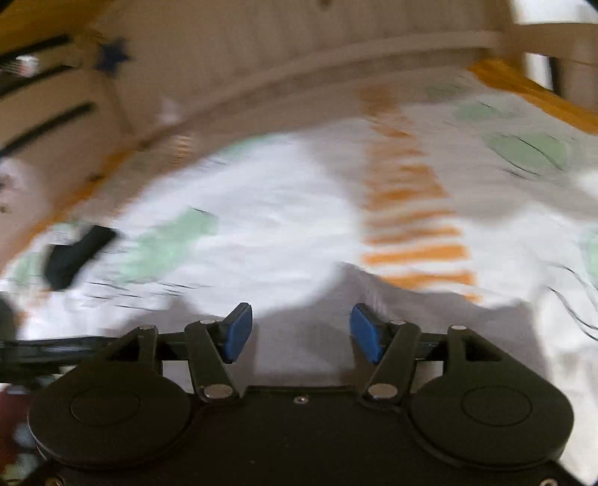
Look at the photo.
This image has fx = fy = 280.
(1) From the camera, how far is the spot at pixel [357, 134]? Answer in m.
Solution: 0.559
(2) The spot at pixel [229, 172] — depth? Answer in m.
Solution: 0.639
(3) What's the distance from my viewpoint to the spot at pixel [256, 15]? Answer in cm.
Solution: 81.3
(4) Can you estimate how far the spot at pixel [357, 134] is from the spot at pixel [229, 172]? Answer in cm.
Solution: 31.2
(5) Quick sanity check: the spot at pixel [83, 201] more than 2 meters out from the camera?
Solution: No.
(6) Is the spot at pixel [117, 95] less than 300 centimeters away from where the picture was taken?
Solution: Yes.
